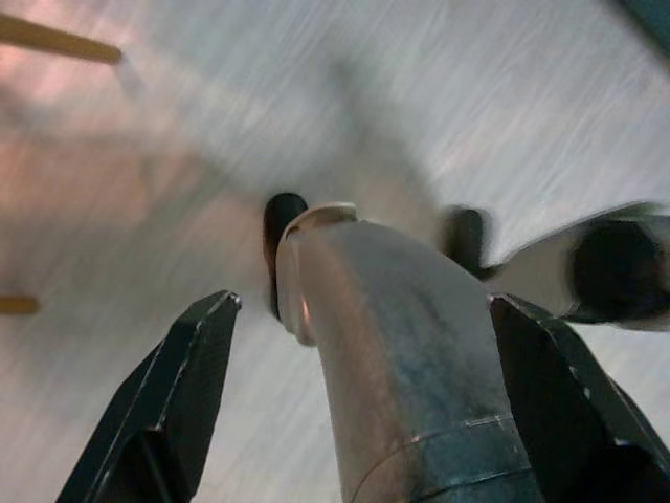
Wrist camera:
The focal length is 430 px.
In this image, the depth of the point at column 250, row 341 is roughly 62.5 centimeters.
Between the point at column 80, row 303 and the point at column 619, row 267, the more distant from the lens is the point at column 80, row 303.
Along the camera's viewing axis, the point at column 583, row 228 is 36.2 centimeters out.
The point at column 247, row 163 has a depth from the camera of 59.7 centimeters.
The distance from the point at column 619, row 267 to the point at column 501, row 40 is 46.5 centimeters.
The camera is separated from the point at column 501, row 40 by 64.6 centimeters.
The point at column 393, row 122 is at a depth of 63.2 centimeters.
